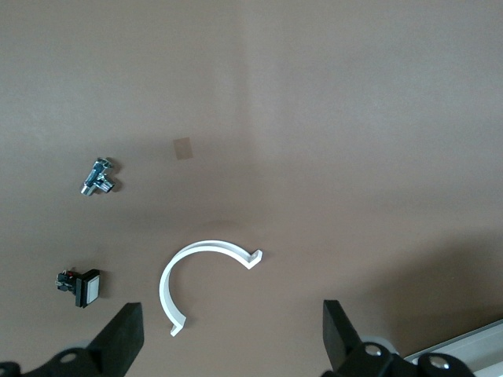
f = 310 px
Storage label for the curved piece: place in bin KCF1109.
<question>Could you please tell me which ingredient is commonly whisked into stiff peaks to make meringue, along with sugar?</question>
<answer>Egg whites.</answer>
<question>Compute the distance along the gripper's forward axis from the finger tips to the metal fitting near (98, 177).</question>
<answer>27.1 centimeters.</answer>
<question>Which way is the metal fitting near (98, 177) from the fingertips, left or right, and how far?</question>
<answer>Left: 21.0 centimeters.</answer>
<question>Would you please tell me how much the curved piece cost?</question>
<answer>I'm sorry, but I can't tell its price from the photo.</answer>
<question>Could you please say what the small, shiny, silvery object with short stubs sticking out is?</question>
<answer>It looks like a small metal pipe fitting or connector.</answer>
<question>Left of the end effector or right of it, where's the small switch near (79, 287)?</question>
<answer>Left.</answer>
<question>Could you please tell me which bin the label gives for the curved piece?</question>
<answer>Bin KCF1109.</answer>
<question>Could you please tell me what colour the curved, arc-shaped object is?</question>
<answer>The curved object is white.</answer>
